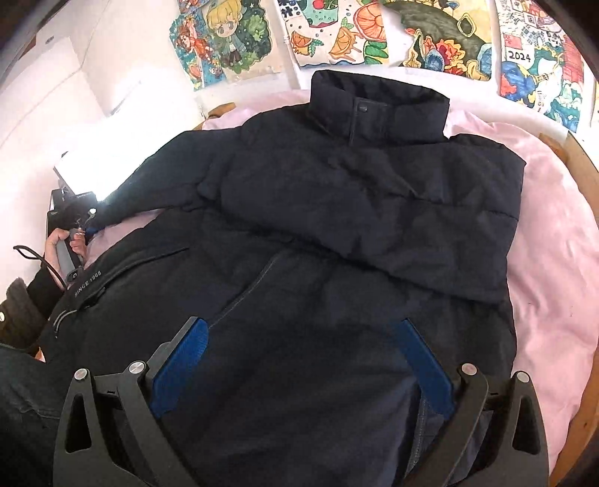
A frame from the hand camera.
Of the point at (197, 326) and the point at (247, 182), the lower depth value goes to the point at (197, 326).
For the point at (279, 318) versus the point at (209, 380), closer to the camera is the point at (209, 380).
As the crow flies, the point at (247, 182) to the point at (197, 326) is 0.255 meters.
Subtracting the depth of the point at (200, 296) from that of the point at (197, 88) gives 0.529 meters.
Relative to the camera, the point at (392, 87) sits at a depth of 0.293 meters.
